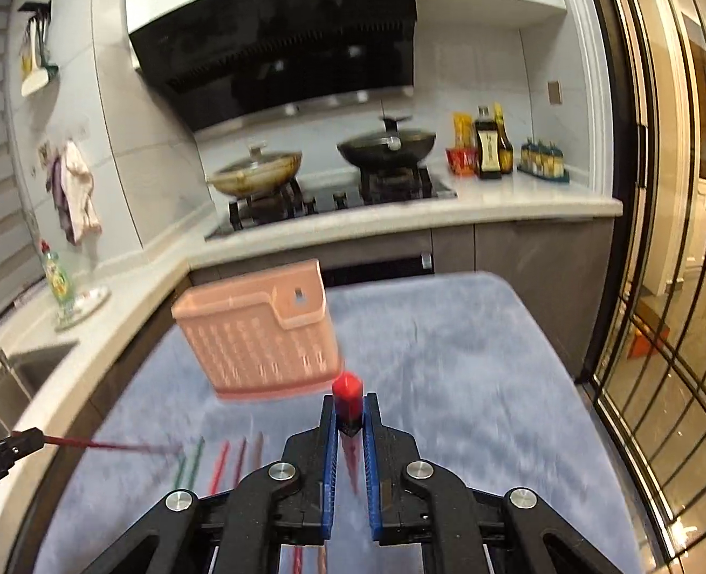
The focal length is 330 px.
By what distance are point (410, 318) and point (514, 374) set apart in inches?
7.52

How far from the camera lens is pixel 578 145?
0.91 meters

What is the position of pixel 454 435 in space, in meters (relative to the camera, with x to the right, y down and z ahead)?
(0.105, 0.150, 0.307)

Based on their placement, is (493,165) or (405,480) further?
(493,165)

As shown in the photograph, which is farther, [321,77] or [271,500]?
[321,77]

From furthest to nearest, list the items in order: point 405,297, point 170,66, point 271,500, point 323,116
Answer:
point 323,116, point 170,66, point 405,297, point 271,500

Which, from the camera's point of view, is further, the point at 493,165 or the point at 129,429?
the point at 493,165

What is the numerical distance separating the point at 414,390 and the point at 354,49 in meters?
1.13

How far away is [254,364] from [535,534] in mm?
382

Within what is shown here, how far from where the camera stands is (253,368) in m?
0.39

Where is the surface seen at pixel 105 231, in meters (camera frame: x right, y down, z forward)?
(-0.756, -0.194, 0.815)

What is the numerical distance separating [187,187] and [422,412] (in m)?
1.22

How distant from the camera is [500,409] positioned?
12.70 inches

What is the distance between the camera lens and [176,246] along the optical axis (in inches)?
38.85

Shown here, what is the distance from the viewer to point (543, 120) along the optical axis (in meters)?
1.10

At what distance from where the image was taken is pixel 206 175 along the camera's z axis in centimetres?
131.7

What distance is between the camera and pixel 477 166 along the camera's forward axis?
108.4cm

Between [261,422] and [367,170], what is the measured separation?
0.86 metres

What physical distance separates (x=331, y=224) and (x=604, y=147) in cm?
89.5

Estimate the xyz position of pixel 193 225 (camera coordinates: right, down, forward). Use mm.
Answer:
(-602, -245, 1160)

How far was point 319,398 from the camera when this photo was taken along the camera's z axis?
39.4 cm

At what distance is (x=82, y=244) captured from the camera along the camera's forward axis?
0.83 m

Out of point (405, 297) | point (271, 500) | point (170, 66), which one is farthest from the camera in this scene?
point (170, 66)
